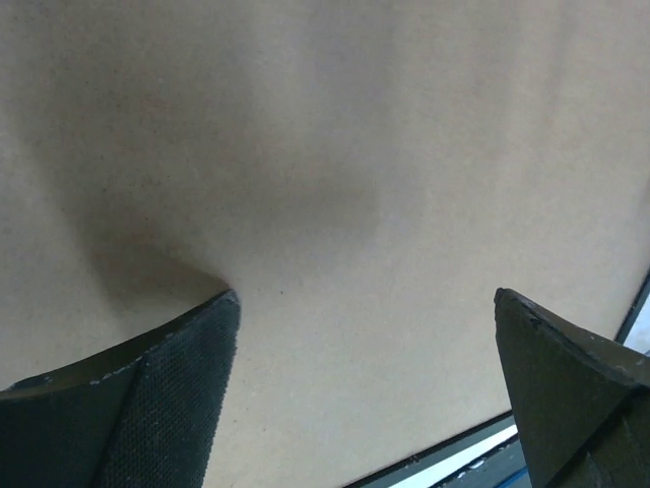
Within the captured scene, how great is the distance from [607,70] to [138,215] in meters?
0.229

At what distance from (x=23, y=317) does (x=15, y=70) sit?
7.1 cm

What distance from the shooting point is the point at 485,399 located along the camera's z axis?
0.309 metres

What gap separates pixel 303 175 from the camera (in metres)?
0.159

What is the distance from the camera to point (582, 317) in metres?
0.326

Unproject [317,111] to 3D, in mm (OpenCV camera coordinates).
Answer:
(-2, -45, 151)

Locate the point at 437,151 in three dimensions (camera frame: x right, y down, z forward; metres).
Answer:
(0.048, -0.039, 0.183)

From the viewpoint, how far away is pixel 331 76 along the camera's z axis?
0.147m

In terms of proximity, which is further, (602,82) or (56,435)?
(602,82)

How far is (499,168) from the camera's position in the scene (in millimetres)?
205

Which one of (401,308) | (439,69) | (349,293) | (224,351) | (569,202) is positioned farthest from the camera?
(569,202)

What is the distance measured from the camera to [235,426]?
7.89 inches

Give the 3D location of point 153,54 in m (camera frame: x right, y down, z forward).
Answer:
(-0.046, -0.051, 0.122)

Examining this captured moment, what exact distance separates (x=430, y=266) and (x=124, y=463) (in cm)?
16.1

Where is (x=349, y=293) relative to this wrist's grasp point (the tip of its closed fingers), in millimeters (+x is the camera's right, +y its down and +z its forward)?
(-3, 3, 48)

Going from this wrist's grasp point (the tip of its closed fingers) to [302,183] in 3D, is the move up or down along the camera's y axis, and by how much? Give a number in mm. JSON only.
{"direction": "up", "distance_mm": 41}

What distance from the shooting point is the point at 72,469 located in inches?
2.71

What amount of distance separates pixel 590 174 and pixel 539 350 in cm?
18.6

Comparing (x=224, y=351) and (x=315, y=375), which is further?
(x=315, y=375)

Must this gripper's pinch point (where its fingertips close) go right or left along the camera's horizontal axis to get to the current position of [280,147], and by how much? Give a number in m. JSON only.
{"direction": "left", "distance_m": 0.029}

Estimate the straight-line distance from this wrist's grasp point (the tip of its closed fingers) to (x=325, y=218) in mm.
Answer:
40

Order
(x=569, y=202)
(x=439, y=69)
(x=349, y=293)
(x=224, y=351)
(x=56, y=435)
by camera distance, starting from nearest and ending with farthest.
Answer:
(x=56, y=435) → (x=224, y=351) → (x=439, y=69) → (x=349, y=293) → (x=569, y=202)

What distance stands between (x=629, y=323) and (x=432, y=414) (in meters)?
0.228

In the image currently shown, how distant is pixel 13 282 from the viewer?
0.133 m

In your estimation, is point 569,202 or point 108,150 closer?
point 108,150

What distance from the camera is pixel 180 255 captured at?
5.98 inches

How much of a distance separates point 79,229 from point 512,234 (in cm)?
20.1
